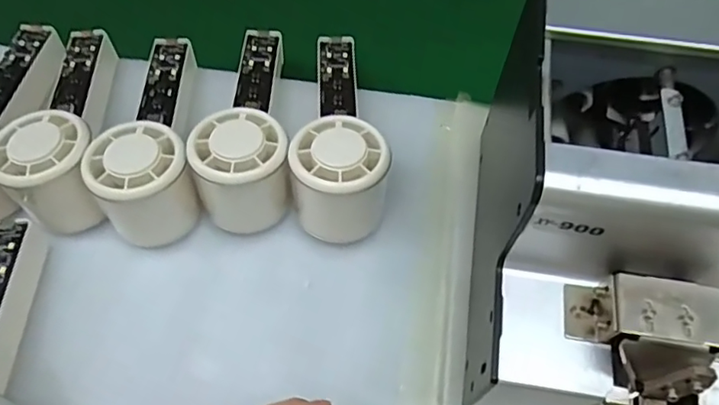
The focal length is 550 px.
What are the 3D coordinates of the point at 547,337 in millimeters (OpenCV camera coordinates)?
(82, 58, 240)

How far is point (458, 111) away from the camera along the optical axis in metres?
0.391

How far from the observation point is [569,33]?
0.242 m

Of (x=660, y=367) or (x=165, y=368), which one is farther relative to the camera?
(x=165, y=368)

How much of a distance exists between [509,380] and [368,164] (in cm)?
13.5

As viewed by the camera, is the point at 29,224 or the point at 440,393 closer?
the point at 440,393

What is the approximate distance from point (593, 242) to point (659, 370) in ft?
0.191

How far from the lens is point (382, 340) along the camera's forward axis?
0.319 meters

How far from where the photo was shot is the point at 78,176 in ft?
1.029

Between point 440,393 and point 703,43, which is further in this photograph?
point 440,393

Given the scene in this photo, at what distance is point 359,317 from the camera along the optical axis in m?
0.328

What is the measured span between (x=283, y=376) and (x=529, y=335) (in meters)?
0.146

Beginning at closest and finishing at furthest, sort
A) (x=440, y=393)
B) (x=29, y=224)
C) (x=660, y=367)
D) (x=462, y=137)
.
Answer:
(x=660, y=367) → (x=440, y=393) → (x=29, y=224) → (x=462, y=137)

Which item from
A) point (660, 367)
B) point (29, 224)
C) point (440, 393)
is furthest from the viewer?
point (29, 224)

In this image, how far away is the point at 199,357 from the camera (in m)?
0.321

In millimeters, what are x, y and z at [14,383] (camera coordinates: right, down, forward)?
(-191, 100, 306)

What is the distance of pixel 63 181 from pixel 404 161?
209 mm

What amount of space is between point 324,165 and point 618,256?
154mm

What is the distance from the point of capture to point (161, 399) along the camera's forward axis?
1.016 ft

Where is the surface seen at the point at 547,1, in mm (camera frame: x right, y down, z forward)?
(84, -89, 246)

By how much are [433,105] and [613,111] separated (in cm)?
13.7

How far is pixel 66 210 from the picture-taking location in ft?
1.112

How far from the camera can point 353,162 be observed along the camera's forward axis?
306 mm
